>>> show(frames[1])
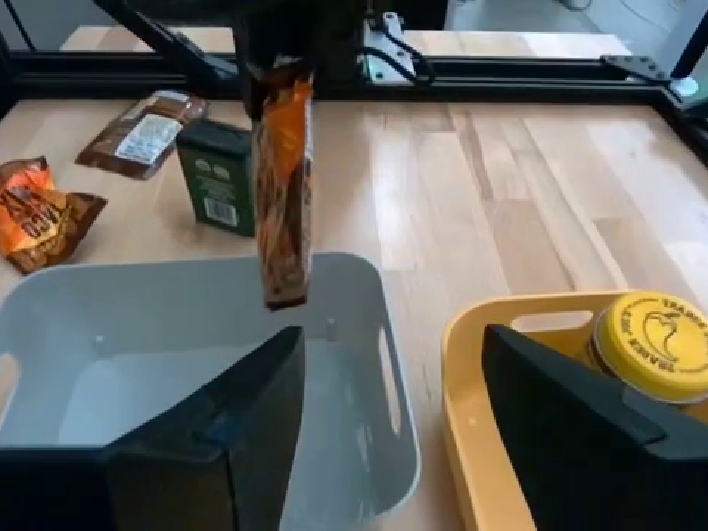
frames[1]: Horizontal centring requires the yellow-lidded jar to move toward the left.
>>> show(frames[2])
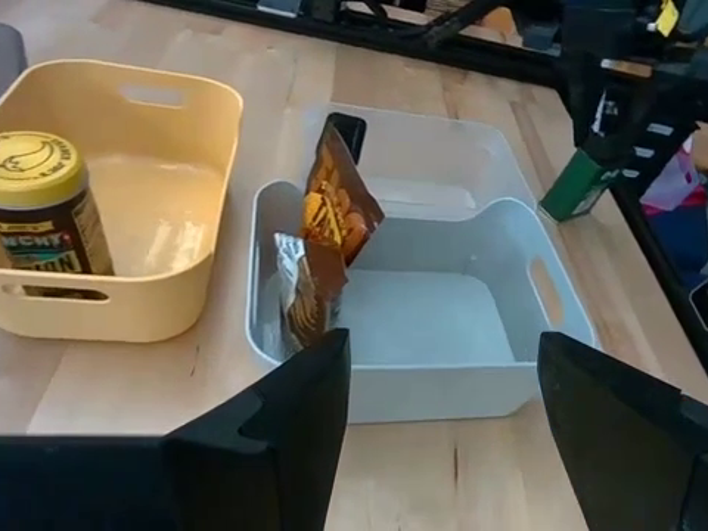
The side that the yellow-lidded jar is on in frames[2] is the left.
